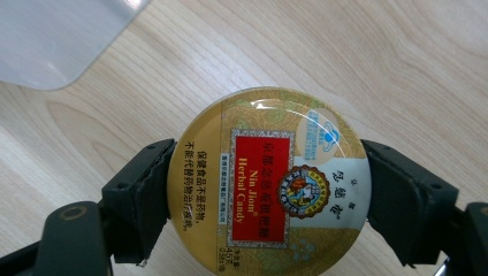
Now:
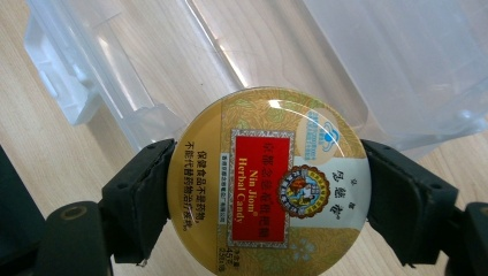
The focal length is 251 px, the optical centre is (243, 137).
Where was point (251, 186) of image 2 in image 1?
moved
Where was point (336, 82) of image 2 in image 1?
out of view
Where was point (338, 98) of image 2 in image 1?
out of view
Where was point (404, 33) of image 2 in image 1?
out of view
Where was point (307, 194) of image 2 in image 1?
moved
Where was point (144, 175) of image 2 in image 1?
on the gripper
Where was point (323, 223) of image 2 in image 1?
moved
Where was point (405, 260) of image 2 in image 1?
on the gripper
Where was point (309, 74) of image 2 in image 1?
out of view
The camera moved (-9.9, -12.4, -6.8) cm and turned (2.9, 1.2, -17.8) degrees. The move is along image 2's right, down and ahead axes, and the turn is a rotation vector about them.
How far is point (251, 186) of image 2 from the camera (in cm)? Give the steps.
Match in image 1: it moved, so can't triangulate
Estimated depth ≈ 7.9 cm
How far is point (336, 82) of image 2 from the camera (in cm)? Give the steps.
Match in image 1: out of view, so can't triangulate
Estimated depth ≈ 24.3 cm
